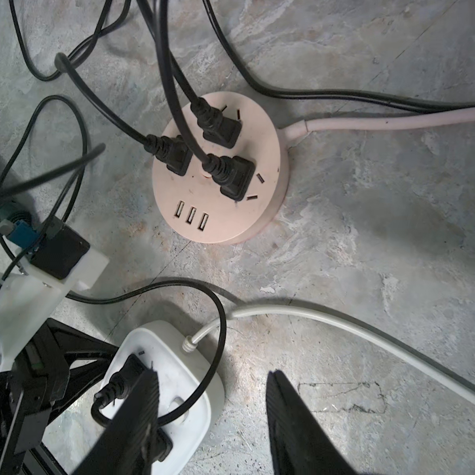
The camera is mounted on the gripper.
How far away does the black plug @ <221, 129> sit from the point where this was shot (cm)? A rough figure will do. Leave out the unit.
Answer: 19
Is the white square socket hub @ <152, 342> positioned less than 6 cm from the arm's fingertips? (Y/N)
Answer: N
What translation, sideways and vertical only, points the jaws at the black plug @ <221, 129> (cm)? A rough figure will do.
Answer: right by 1, up by 7
